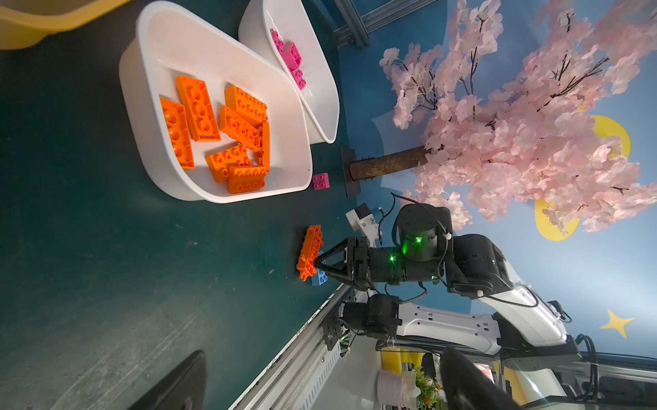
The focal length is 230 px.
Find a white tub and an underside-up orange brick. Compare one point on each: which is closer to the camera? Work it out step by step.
White tub: pixel (176, 46), depth: about 22.9 cm
Underside-up orange brick: pixel (313, 242), depth: about 46.2 cm
Depths: 22.9 < 46.2
Answer: white tub
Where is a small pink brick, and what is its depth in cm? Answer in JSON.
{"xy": [320, 180], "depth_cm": 52.0}
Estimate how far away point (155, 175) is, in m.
0.209
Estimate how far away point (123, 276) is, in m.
0.199
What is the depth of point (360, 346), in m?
0.705
